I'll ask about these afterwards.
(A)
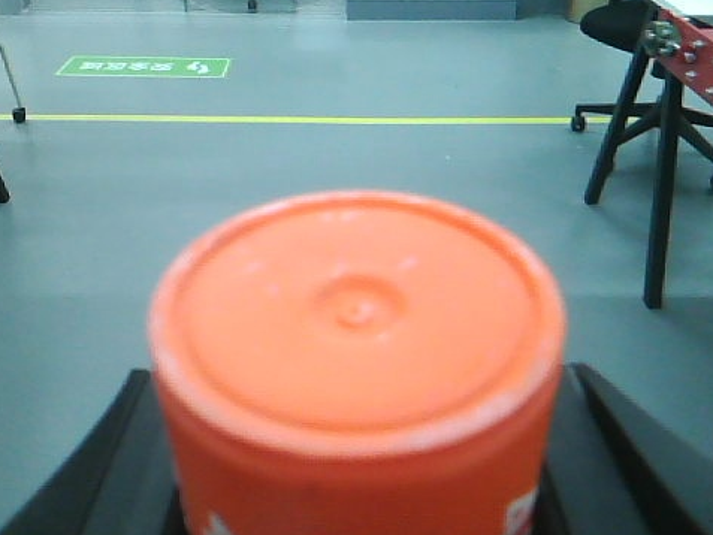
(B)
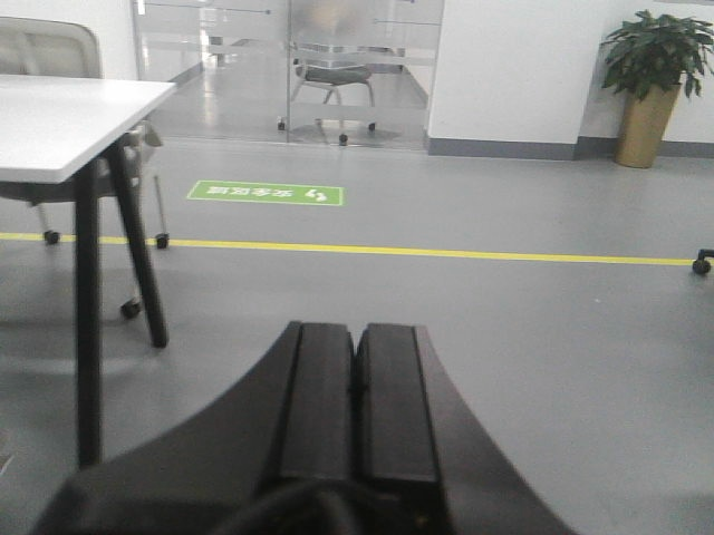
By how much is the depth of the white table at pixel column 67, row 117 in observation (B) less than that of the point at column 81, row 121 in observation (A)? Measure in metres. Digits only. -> 1.86
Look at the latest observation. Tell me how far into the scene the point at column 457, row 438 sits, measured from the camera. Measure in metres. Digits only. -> 0.09
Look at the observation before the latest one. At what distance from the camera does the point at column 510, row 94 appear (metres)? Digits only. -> 3.15
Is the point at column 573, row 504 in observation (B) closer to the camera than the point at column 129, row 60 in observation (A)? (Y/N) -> Y.
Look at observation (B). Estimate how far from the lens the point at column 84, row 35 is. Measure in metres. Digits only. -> 1.40
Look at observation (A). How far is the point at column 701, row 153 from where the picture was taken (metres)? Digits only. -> 2.66
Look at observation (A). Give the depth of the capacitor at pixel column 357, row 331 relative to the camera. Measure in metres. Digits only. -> 0.08
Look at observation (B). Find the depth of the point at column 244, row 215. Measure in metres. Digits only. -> 2.59
